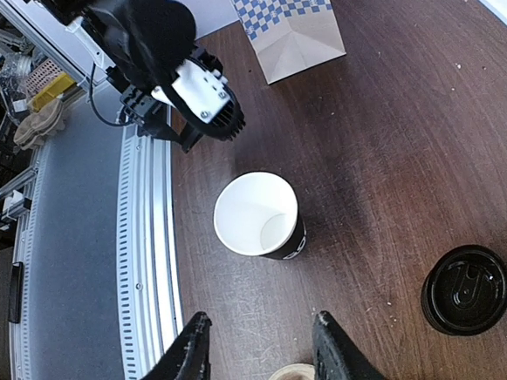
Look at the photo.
Is the lid near x=466, y=288 leftwards compared to the claw? Answer in JSON. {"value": false}
After a 6 cm push forward along its pointing axis, is the end effector still shy of the lid near x=466, y=288? Answer in JSON. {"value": true}
Which direction and how far sideways to align the fingertips with the cup near x=256, y=218 (cm)? Answer in JSON. Positive means right. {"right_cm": -0.2}
10 cm forward along the gripper axis — would that still leave it short of the cup near x=256, y=218? Answer in JSON. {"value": true}
